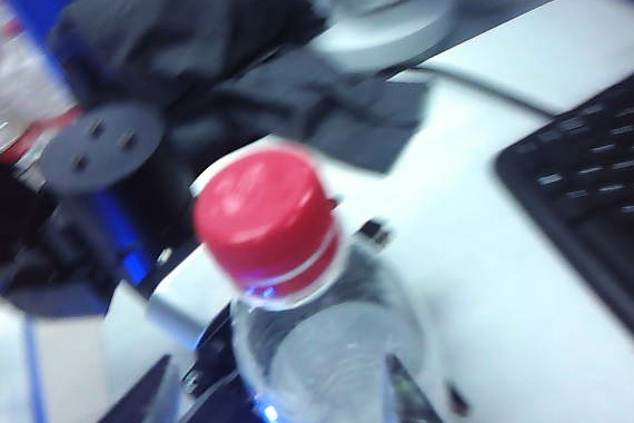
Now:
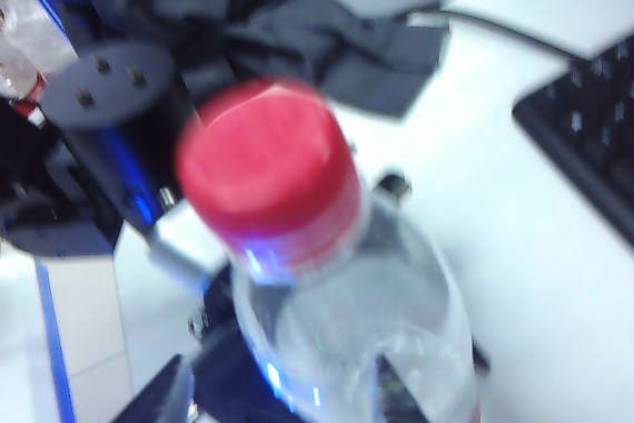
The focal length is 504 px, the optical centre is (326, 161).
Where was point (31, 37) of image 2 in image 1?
[26, 81]
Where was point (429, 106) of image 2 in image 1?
[413, 160]
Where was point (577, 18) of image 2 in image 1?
[552, 77]
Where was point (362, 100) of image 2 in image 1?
[348, 154]
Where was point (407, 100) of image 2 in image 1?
[391, 155]
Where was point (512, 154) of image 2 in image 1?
[491, 208]
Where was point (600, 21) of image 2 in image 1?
[573, 80]
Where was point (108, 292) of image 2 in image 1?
[97, 344]
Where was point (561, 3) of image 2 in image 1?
[536, 63]
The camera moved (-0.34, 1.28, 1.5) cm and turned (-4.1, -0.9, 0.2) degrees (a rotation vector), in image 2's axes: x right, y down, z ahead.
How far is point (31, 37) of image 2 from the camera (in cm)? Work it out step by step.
Match in image 1: (26, 81)
Lens distortion: small
Corrected for the turn = (26, 81) rotated by (4.1, 0.9, -0.2) degrees = (32, 46)
Shift in y = 46 - 37 = 9 px, too small to triangulate
Estimated depth ~ 95.7 cm
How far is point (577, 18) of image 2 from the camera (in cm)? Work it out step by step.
Match in image 1: (552, 77)
Lens distortion: small
Corrected for the turn = (552, 77) rotated by (4.1, 0.9, -0.2) degrees = (565, 38)
Shift in y = 38 - 18 = 20 px
Pixels from centre = 38 - 161 = -123 px
Depth = (focal length * move down - pixels from centre * move ahead) / shift = (504 * 1.28 - (-123) * 1.5) / 20 = (645.12 - (-184.5)) / 20 = 829.62 / 20 = 41.5 cm
